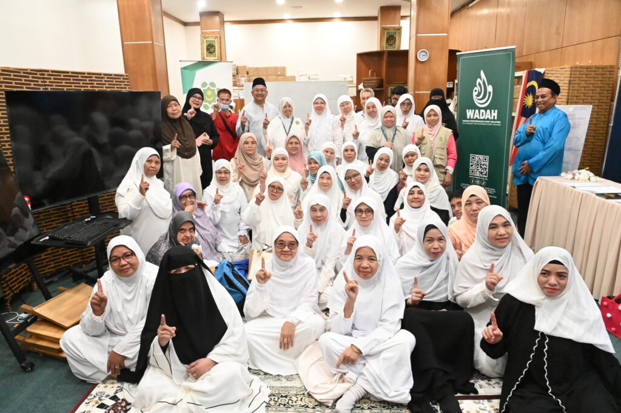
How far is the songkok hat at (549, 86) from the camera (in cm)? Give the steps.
Endpoints: (539, 82), (560, 91)
Physical span ~ 21.8 cm
Span in the image = sqrt((560 - 539)**2 + (91 - 82)**2) = 23 px
Focal length ~ 410 px
Depth = focal length * physical span / span in the image = 410 * 21.8 / 23 = 388.6 cm
